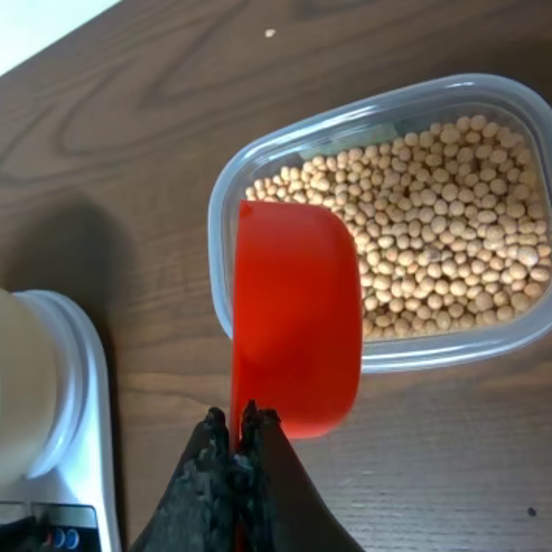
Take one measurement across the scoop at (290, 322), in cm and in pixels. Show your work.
Actual size: about 2.7 cm
Edge pixels: (234, 321), (359, 325)
Size in the image = sqrt((359 - 234)^2 + (325 - 321)^2) = 125 px
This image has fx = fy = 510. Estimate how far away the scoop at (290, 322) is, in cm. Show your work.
Distance from the camera = focal length * actual size / size in the image = 510 * 2.7 / 125 = 11.0 cm
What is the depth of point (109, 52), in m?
0.429
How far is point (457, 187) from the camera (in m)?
0.221
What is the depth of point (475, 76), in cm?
20.5
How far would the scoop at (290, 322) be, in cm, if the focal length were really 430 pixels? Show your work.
Distance from the camera = focal length * actual size / size in the image = 430 * 2.7 / 125 = 9.3 cm
